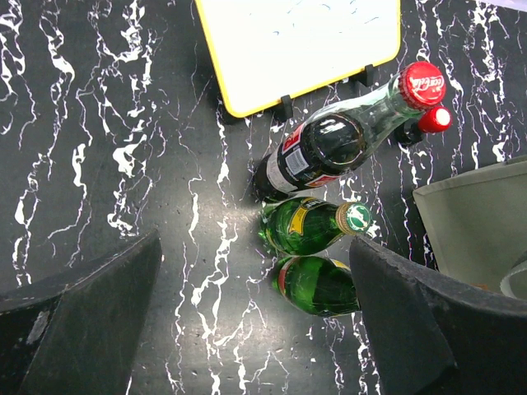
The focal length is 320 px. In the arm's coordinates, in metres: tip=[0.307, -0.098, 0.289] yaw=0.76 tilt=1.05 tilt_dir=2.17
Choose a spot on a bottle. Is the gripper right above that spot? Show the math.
Bottle: at (342, 133)
Going straight down, the gripper lands at: (199, 247)
Gap right in the image ≈ 0.084 m
Gap up in the image ≈ 0.081 m
Image right, in the arm's axes = (cos(yaw), sin(yaw)) = (cos(0.76), sin(0.76)) = (0.725, 0.689)
Image up, in the arm's axes = (-sin(yaw), cos(yaw)) = (-0.689, 0.725)
Move = gap right × image right + gap up × image up = 0.084 × (0.725, 0.689) + 0.081 × (-0.689, 0.725) = (0.005, 0.117) m
New position = tip + move = (0.307, -0.098) + (0.005, 0.117) = (0.312, 0.019) m
Distance to move = √(0.005² + 0.117²) = 0.117 m
Lined up (within 0.02 m)? 0.117 ≥ 0.02, so no
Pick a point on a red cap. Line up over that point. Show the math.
Red cap: at (422, 81)
Going straight down, the gripper lands at: (199, 247)
Gap right in the image ≈ 0.091 m
Gap up in the image ≈ 0.086 m
Image right, in the arm's axes = (cos(yaw), sin(yaw)) = (cos(0.76), sin(0.76)) = (0.725, 0.689)
Image up, in the arm's axes = (-sin(yaw), cos(yaw)) = (-0.689, 0.725)
Move = gap right × image right + gap up × image up = 0.091 × (0.725, 0.689) + 0.086 × (-0.689, 0.725) = (0.007, 0.125) m
New position = tip + move = (0.307, -0.098) + (0.007, 0.125) = (0.314, 0.027) m
Distance to move = √(0.007² + 0.125²) = 0.125 m
Lined up to begin with (within 0.02 m)? 0.125 ≥ 0.02, so no
